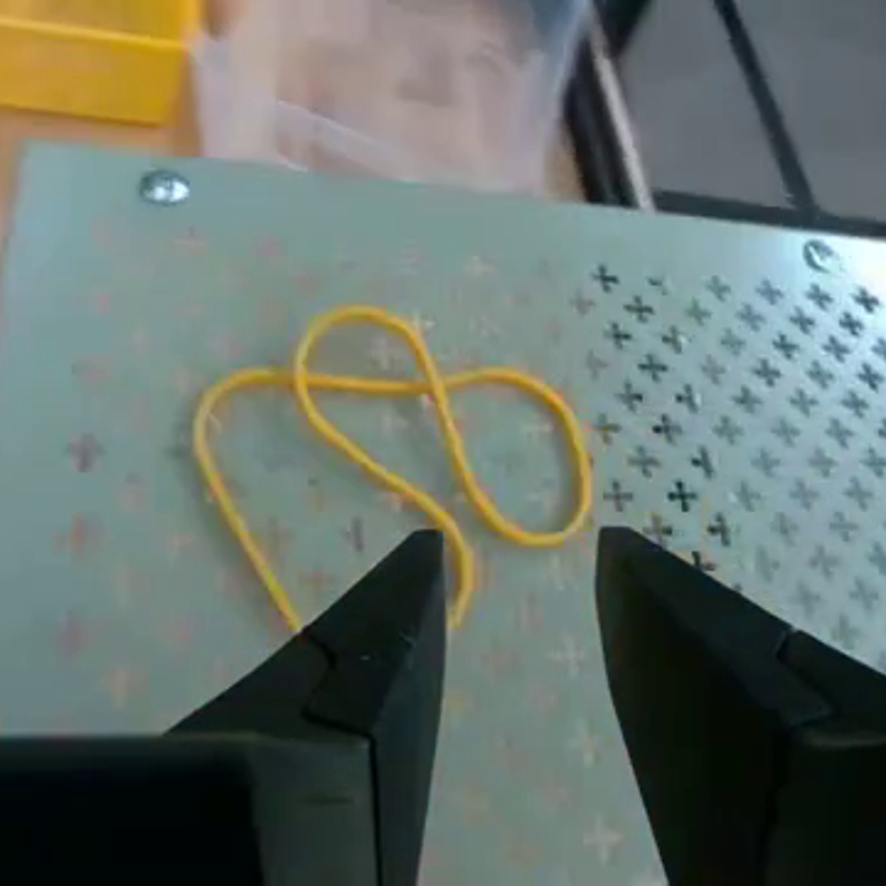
To line the gripper up with the basket near (x=67, y=57) in its own frame, it must move 8.6 centimetres up.
Taken left-right from the claw, the basket near (x=67, y=57) is located 16.7 centimetres to the left.
By my estimate, the basket near (x=67, y=57) is 31.5 centimetres from the camera.
